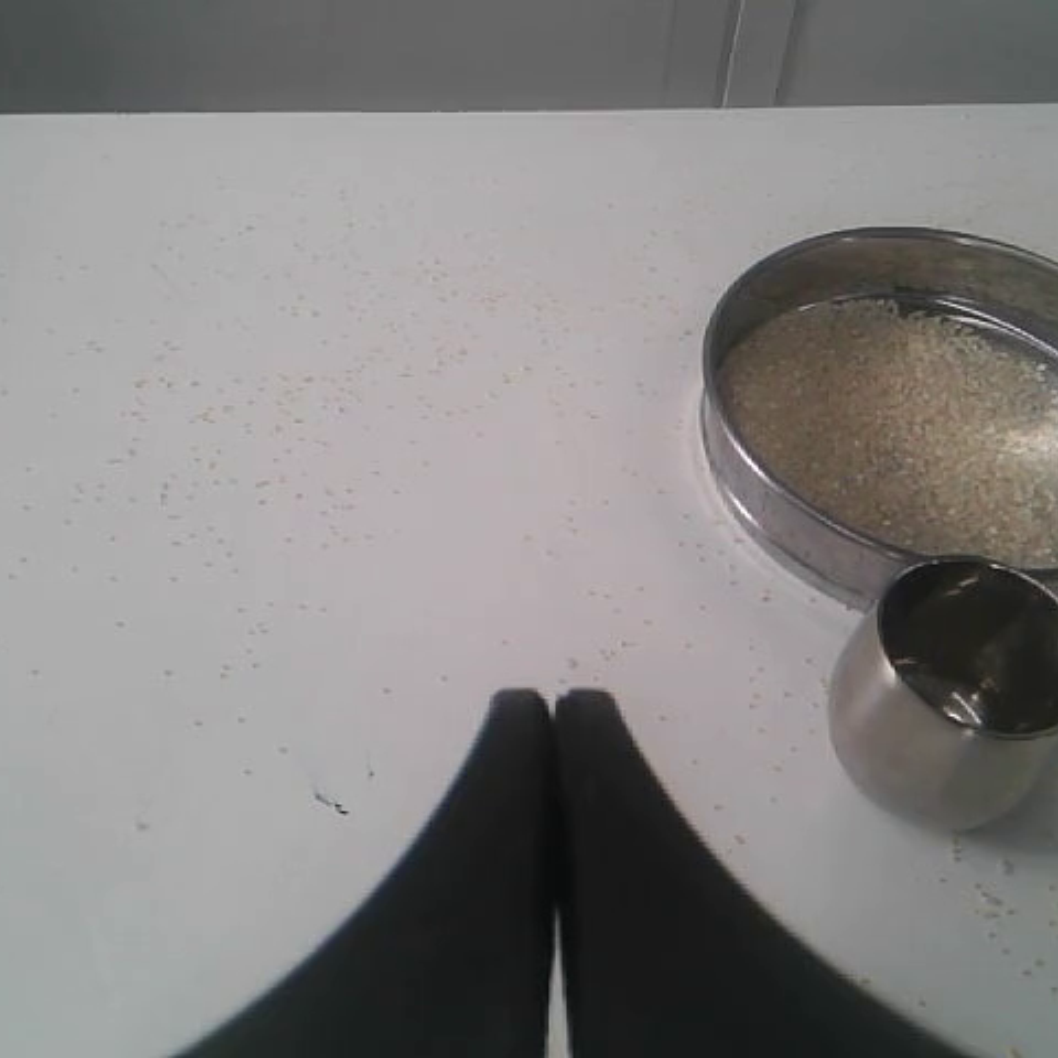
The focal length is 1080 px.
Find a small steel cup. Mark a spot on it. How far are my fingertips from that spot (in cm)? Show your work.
Where the fingertips would meet: at (549, 769), depth ≈ 12.0 cm
Small steel cup: at (966, 673), depth ≈ 38.9 cm
Ahead = object depth - fingertip depth = 38.9 - 12.0 = 26.9 cm
Right of the fingertips ≈ 15.2 cm
Down from the fingertips ≈ 3.7 cm
Straight-line distance = √(ahead² + right² + down²) = √(26.9² + 15.2² + 3.7²) = 31.1 cm
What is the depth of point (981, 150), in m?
0.653
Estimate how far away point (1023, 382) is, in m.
0.520
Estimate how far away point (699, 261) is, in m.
0.579
